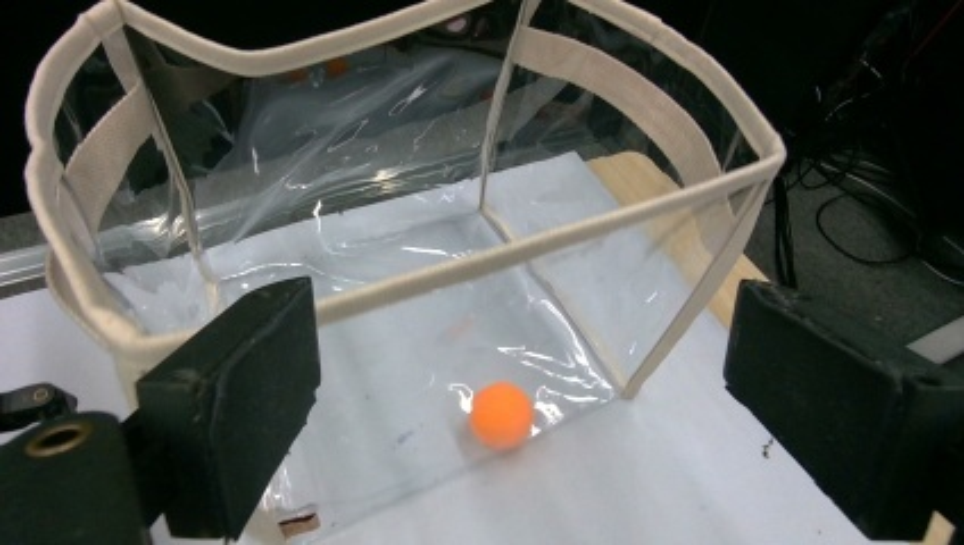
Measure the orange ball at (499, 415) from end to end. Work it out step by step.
Real size ~ 4.0 cm
Edges: (471, 415), (533, 415)
Size in pixels = 533 - 471 = 62 px
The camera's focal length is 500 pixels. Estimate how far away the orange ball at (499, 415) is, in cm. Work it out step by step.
Distance = focal length * real size / size in pixels = 500 * 4.0 / 62 = 32.3 cm
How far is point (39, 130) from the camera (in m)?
0.158
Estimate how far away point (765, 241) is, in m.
1.348
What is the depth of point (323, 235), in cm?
40.4
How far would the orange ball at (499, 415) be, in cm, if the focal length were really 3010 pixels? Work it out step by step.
Distance = focal length * real size / size in pixels = 3010 * 4.0 / 62 = 194.2 cm
